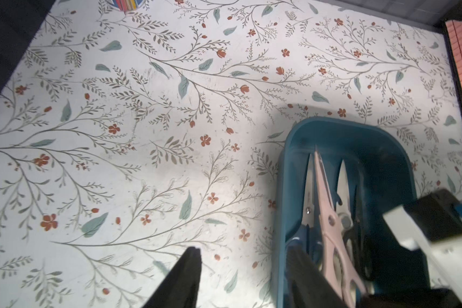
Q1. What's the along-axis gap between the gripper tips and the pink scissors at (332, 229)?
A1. 0.087 meters

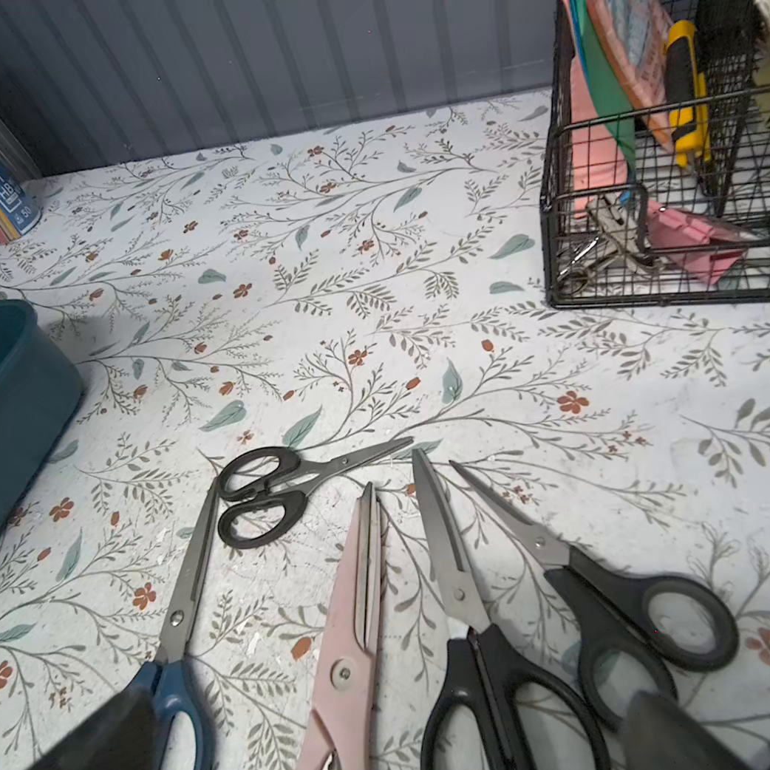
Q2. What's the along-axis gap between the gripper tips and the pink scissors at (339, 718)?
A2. 0.076 meters

